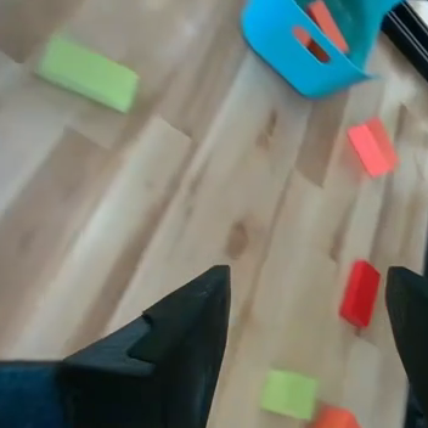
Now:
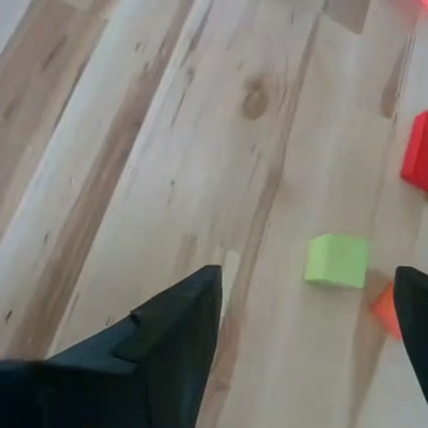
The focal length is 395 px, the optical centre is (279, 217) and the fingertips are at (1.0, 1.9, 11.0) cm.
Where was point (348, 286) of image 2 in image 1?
[298, 417]
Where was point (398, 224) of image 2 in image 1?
[334, 358]
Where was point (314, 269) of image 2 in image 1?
[271, 400]
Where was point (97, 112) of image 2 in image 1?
[106, 244]
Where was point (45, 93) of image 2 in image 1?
[60, 227]
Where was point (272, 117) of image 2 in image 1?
[249, 256]
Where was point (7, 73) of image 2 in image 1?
[28, 205]
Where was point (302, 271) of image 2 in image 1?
[259, 397]
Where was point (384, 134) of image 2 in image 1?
[331, 275]
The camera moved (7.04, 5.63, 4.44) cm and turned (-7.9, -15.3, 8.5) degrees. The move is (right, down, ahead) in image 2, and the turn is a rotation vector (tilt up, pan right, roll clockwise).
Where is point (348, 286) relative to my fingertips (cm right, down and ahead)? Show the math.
In image 1: (298, 417)
Lens distortion: small
Corrected for the turn = (298, 417) rotated by (7.9, 15.3, -8.5) degrees = (429, 349)
Shift in x = 429 − 348 = 81 px
Pixels from centre = 429 − 279 = 150 px
Depth = (focal length × move right − pixels from centre × move ahead) / shift = (395 × 7.04 − 150 × 4.44) / 81 = (2780.8 − 666) / 81 = 2114.8 / 81 = 26.1 cm
Right of the camera = (x − centre x) × depth / focal length = (348 − 279) × 26.1 / 395 = 4.6 cm
Down from the camera = (y − centre y) × depth / focal length = (286 − 217) × 26.1 / 395 = 4.6 cm
From the fingertips = (right, down, depth) − fingertips = (4.6, 4.6, 26.1) − (1.0, 1.9, 11.0) = (3.6, 2.7, 15.1) cm
Would the fingertips close on that exact spot? no
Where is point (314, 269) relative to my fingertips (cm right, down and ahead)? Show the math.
In image 1: (271, 400)
Lens distortion: small
Corrected for the turn = (271, 400) rotated by (7.9, 15.3, -8.5) degrees = (399, 334)
Shift in x = 399 − 314 = 85 px
Pixels from centre = 399 − 279 = 120 px
Depth = (focal length × move right − pixels from centre × move ahead) / shift = (395 × 7.04 − 120 × 4.44) / 85 = (2780.8 − 532.8) / 85 = 2248 / 85 = 26.4 cm
Right of the camera = (x − centre x) × depth / focal length = (314 − 279) × 26.4 / 395 = 2.3 cm
Down from the camera = (y − centre y) × depth / focal length = (269 − 217) × 26.4 / 395 = 3.5 cm
From the fingertips = (right, down, depth) − fingertips = (2.3, 3.5, 26.4) − (1.0, 1.9, 11.0) = (1.3, 1.6, 15.4) cm
Would the fingertips close on that exact spot? no
